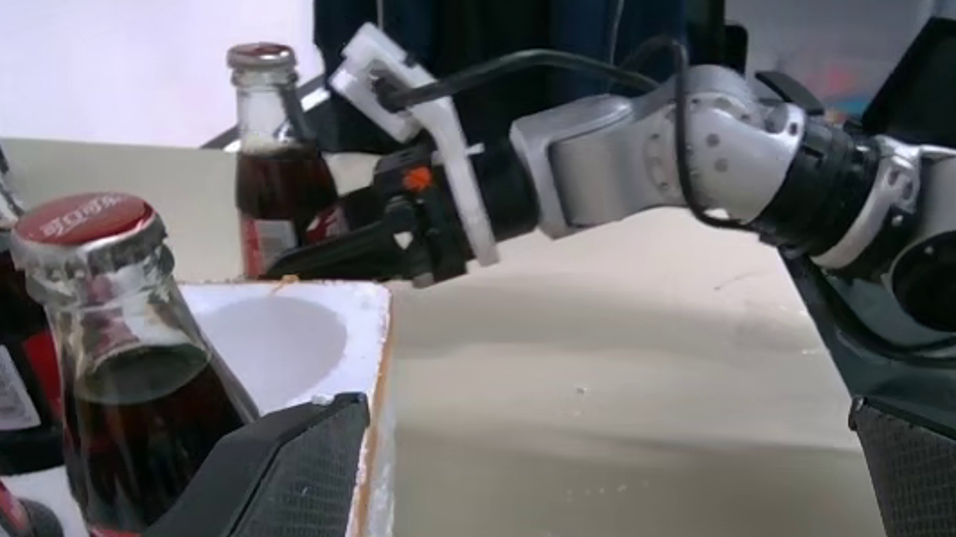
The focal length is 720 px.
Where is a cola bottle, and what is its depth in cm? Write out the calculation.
Location: (13, 351)
Edge pixels: (6, 189), (18, 473)
Size in the image = √((18 - 6)² + (473 - 189)²) = 284 px
Physical size ≈ 9.5 cm
Depth = focal length × physical size / size in the image = 720 × 9.5 / 284 = 24.1 cm
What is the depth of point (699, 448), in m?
0.362
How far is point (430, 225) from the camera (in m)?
0.327
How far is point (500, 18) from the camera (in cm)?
73.7
